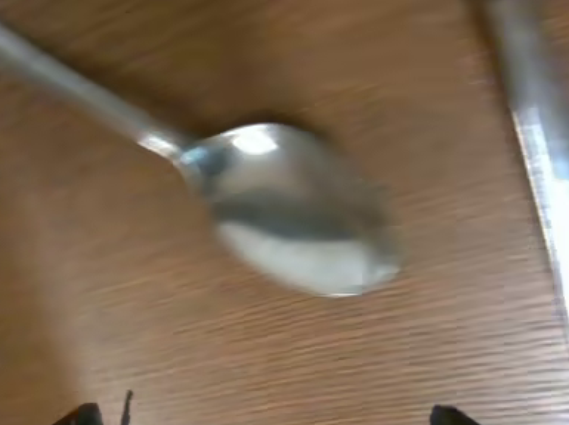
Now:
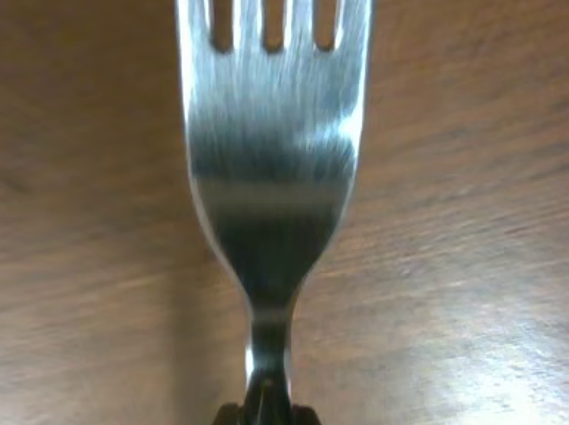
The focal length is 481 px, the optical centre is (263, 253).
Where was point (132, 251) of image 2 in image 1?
out of view
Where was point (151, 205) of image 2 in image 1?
out of view
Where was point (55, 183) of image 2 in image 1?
out of view
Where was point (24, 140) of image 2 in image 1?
out of view
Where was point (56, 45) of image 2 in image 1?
out of view
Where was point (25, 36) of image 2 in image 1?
out of view
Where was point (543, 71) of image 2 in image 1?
out of view
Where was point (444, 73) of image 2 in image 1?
out of view
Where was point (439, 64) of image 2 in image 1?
out of view
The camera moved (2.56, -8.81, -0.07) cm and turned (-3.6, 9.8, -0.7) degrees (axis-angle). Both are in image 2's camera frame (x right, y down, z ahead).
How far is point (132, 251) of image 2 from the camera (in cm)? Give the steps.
In image 1: out of view, so can't triangulate
Depth ≈ 12.4 cm
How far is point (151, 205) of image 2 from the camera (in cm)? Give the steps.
In image 1: out of view, so can't triangulate
Depth ≈ 12.0 cm
